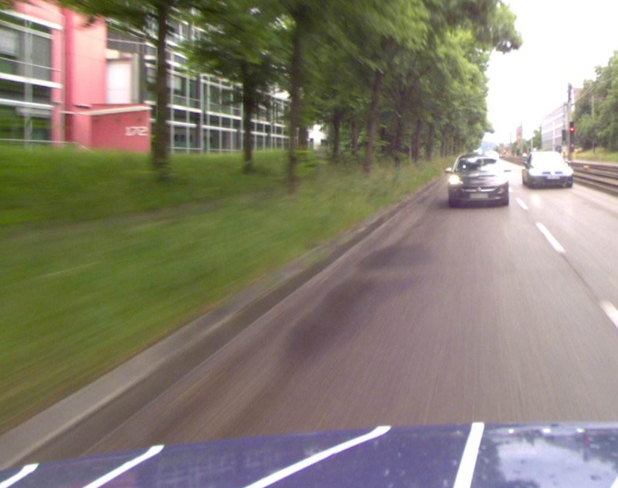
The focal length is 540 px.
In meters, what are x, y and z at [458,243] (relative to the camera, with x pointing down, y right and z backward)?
(0.06, 2.67, -9.44)

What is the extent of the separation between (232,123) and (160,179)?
4405cm

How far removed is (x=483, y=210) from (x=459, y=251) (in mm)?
5494

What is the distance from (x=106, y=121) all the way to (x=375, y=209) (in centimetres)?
3600

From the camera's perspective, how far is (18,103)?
3640 cm

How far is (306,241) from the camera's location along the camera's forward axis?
28.1 feet

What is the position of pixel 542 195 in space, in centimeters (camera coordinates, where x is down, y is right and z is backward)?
(-149, 792, -1713)

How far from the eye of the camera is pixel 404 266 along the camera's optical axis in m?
8.08

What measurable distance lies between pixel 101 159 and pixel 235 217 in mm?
13126

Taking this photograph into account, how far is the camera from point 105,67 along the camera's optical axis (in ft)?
154

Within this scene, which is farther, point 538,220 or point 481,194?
point 481,194

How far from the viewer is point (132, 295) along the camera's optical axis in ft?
16.1

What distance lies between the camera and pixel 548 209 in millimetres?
13210

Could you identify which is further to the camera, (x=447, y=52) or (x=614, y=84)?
(x=614, y=84)

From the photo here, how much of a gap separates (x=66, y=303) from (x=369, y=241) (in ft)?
19.3

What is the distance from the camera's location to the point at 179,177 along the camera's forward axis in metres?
19.4

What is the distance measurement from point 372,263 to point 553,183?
14.5m

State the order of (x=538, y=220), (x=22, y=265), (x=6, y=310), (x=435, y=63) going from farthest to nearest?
(x=435, y=63), (x=538, y=220), (x=22, y=265), (x=6, y=310)

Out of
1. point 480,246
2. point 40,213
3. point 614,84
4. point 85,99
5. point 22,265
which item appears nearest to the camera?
point 22,265

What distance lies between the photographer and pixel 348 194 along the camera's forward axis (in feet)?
39.4

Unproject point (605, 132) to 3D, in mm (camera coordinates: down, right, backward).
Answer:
(-15228, 42124, -67992)

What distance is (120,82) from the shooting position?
156ft

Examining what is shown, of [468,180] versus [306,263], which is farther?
[468,180]
